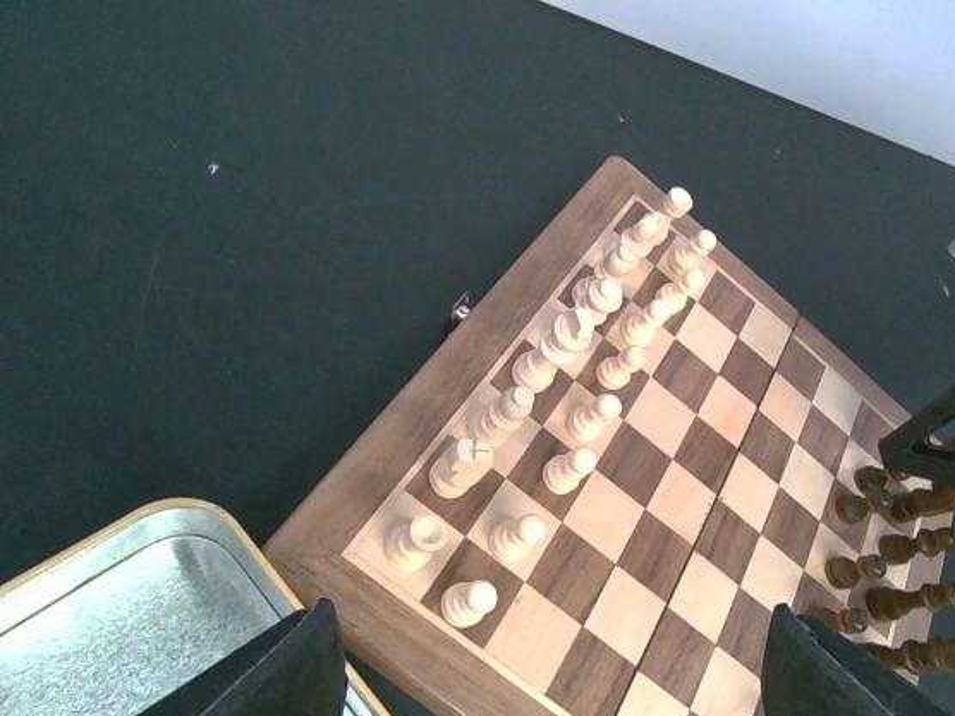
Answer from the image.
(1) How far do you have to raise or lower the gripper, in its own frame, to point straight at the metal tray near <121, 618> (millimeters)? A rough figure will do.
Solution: 86 mm down
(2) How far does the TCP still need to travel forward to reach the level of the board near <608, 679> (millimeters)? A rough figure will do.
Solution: 123 mm
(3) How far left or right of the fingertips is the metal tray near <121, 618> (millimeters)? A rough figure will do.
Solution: 146 mm left
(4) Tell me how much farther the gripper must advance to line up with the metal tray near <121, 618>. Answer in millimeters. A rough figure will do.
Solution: 98 mm
